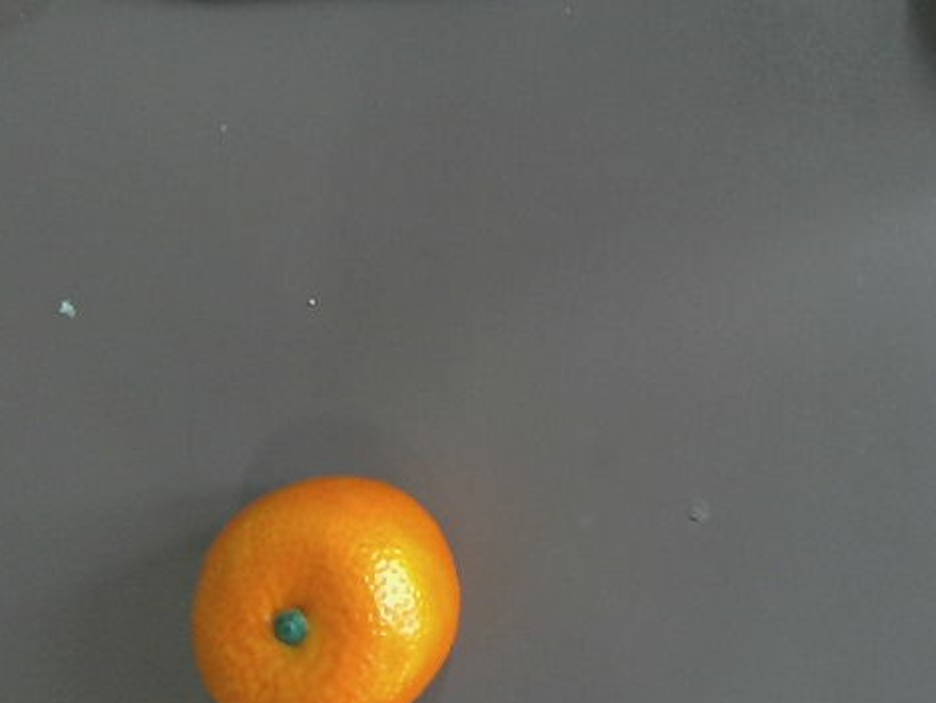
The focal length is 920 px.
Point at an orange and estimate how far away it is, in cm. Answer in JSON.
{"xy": [325, 618], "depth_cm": 23.8}
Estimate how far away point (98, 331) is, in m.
0.307
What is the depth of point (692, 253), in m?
0.298
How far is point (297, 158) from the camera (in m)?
0.310
